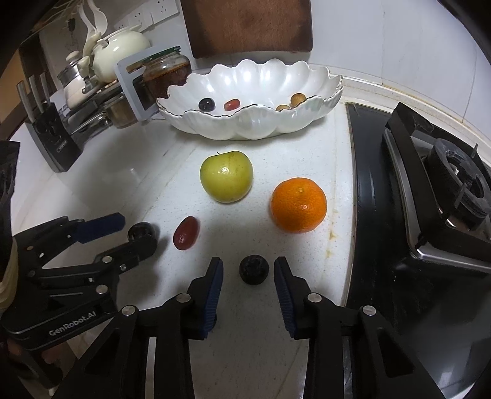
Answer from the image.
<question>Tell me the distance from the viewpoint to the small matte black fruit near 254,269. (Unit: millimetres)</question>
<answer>129 mm</answer>
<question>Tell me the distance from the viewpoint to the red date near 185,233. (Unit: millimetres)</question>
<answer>154 mm</answer>
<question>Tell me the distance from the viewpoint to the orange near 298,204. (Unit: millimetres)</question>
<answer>133 mm</answer>
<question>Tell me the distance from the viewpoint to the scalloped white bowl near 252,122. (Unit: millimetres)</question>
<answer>171 mm</answer>
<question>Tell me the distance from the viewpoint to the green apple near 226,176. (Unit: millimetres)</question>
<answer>151 mm</answer>
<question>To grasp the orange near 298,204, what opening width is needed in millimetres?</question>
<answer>45 mm</answer>
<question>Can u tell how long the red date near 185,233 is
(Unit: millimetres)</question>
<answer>32 mm</answer>
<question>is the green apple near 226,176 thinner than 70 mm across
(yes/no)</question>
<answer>yes</answer>
